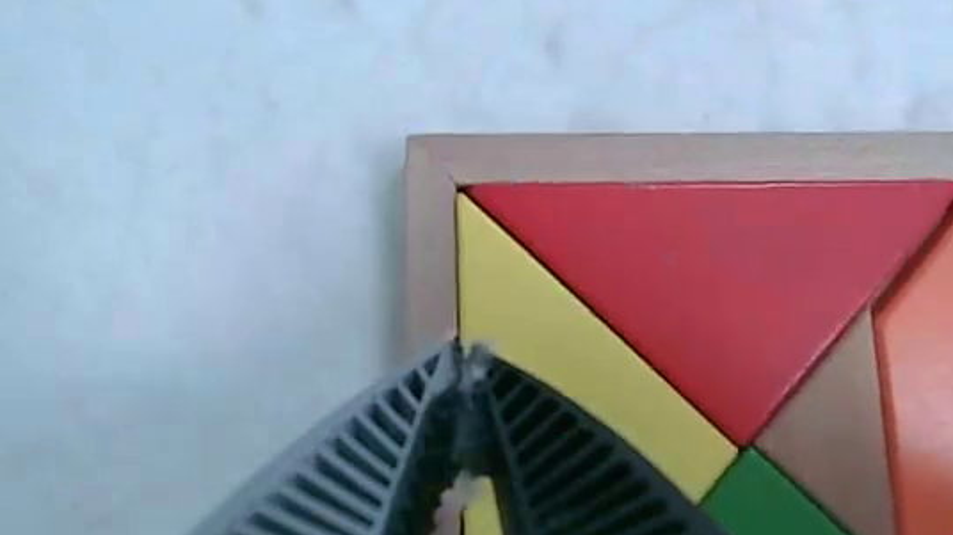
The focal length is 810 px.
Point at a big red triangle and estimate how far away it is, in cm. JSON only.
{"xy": [706, 281], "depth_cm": 13.9}
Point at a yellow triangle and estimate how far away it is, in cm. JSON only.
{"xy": [564, 352], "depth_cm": 13.6}
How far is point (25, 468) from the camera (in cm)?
13.6
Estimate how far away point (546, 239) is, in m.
0.140
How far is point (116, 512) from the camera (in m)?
0.135
